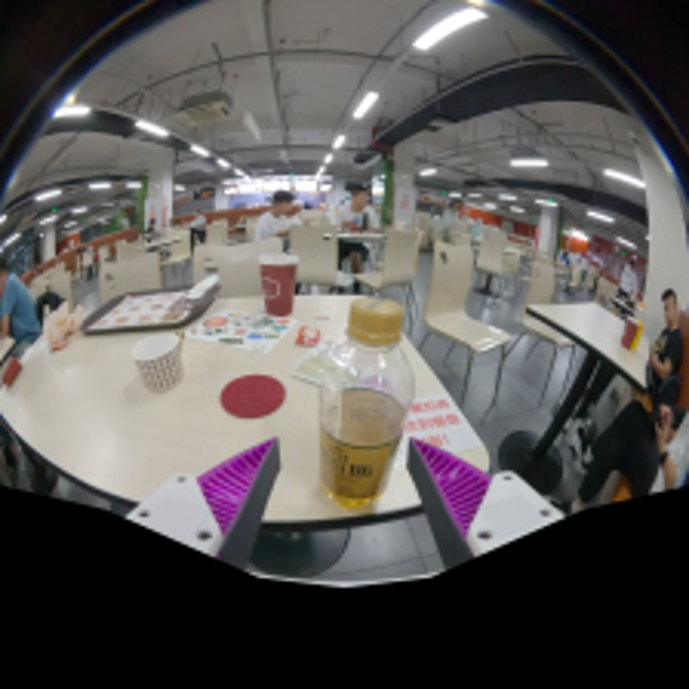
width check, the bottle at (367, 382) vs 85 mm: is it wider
No.
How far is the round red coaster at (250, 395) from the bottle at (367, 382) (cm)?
Roughly 24.5 cm.
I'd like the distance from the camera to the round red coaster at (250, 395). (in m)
Roughly 0.341 m.
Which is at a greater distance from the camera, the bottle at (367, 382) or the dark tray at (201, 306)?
The dark tray.
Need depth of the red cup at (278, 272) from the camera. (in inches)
Roughly 21.0 in.
